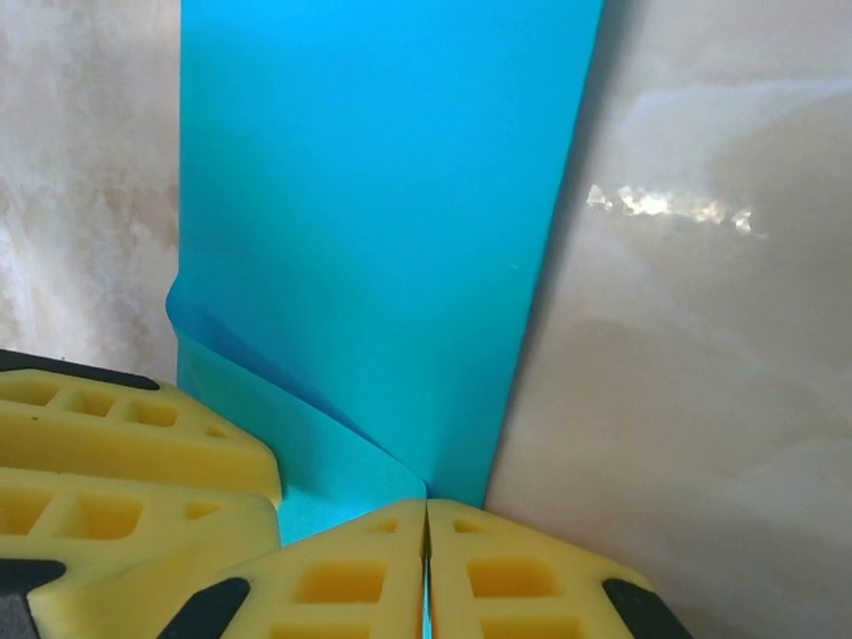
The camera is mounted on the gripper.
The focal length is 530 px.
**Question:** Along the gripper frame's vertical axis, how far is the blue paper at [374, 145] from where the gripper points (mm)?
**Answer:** Up: 62 millimetres.

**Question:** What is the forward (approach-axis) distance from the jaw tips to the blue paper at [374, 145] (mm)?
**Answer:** 18 millimetres.

